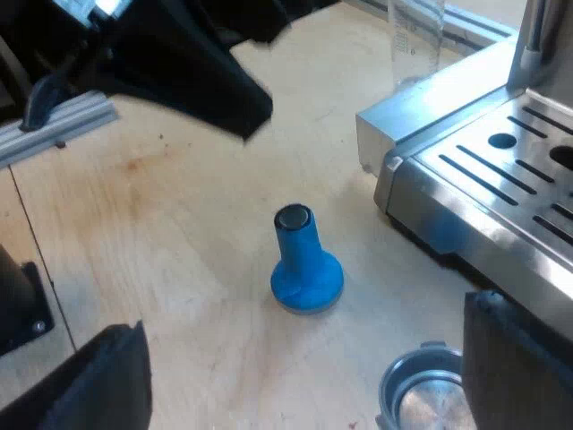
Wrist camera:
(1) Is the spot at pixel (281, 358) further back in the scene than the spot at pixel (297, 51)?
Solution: No
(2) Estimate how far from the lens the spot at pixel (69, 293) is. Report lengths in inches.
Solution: 16.3 in
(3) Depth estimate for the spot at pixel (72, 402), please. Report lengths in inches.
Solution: 3.0 in
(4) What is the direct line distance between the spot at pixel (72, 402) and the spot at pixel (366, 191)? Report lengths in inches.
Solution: 15.1 in
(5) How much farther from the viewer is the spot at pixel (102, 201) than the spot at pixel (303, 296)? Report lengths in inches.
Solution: 5.1 in
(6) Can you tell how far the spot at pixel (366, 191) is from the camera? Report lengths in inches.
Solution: 17.5 in
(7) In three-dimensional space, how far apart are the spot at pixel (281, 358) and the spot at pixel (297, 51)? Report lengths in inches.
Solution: 15.8 in
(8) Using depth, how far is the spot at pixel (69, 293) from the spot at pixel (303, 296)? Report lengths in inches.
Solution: 7.3 in
